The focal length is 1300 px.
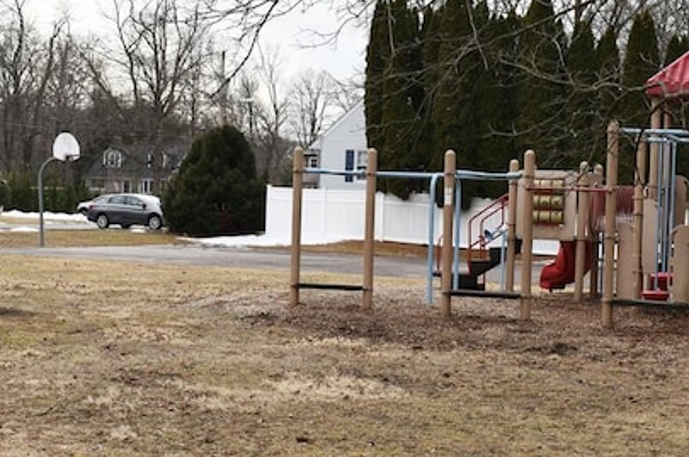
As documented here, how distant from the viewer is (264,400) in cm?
901

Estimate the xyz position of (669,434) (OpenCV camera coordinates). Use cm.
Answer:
(204, 129, 819)

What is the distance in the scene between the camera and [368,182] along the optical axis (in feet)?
49.7

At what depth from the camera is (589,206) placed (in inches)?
613

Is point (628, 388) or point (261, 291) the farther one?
point (261, 291)

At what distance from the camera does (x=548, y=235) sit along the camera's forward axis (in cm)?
1568

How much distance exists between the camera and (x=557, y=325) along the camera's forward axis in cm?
1395

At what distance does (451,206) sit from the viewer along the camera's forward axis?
14590 mm

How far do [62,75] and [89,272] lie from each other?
55848 mm

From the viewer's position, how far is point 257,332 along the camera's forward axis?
1294cm

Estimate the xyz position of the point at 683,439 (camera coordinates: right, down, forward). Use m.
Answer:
(2.08, 1.30, 8.02)

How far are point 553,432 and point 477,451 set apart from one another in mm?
872

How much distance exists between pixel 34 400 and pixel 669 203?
9603 millimetres

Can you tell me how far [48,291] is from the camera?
1703 centimetres

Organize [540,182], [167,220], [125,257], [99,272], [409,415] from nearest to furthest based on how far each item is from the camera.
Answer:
[409,415], [540,182], [99,272], [125,257], [167,220]

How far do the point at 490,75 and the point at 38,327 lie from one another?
25.2 meters

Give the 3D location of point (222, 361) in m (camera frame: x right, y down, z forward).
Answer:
(-1.02, 1.10, 10.78)

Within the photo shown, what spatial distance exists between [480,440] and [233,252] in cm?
2564

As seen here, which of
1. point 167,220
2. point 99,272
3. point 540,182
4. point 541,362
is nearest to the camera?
point 541,362

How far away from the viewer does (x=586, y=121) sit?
2591 centimetres

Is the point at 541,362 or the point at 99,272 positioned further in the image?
the point at 99,272

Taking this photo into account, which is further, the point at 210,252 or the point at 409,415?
the point at 210,252

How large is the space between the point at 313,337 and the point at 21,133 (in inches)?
2622
